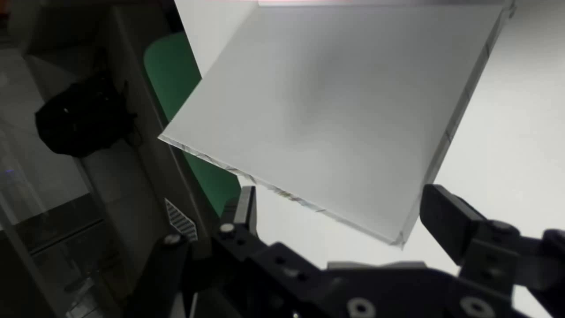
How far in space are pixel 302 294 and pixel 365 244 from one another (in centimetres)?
36.0

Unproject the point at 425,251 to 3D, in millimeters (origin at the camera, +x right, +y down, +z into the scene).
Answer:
(172, 108, 351)

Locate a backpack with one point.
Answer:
(86, 116)

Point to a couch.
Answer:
[117,176]

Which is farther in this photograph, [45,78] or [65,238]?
[65,238]

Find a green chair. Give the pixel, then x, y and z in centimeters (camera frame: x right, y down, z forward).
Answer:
(172, 71), at (-19.5, -16.2, 55.9)

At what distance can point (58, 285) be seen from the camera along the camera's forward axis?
2.24m

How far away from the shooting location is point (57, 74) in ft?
5.36

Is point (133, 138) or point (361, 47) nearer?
point (361, 47)

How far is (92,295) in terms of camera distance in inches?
94.00

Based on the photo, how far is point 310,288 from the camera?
7.9 centimetres

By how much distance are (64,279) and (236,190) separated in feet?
7.86

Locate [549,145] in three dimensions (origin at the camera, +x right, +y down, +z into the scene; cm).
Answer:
(21.4, -1.0, 23.9)

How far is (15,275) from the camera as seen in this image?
1861 mm

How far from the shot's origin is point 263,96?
0.843 feet

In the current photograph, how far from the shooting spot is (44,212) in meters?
2.18

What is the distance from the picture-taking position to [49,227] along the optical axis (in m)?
2.21

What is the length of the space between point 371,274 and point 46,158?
2664 mm

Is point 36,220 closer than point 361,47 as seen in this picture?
No

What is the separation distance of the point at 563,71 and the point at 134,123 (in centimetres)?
168.9
